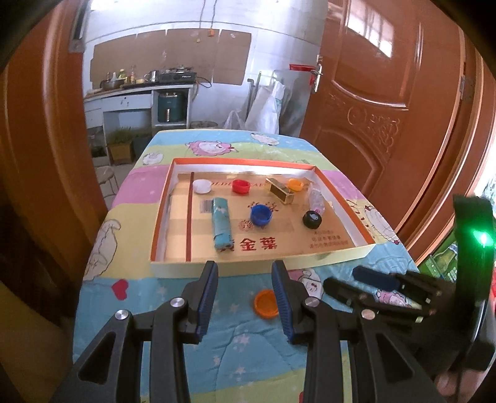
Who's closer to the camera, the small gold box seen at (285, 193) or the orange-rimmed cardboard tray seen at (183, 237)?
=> The orange-rimmed cardboard tray.
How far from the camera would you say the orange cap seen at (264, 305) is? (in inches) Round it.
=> 7 in.
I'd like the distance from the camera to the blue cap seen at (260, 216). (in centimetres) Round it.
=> 27 cm.
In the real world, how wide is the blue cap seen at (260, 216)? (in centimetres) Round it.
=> 3 cm.
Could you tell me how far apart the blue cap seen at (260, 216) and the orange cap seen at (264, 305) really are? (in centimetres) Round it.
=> 13 cm.
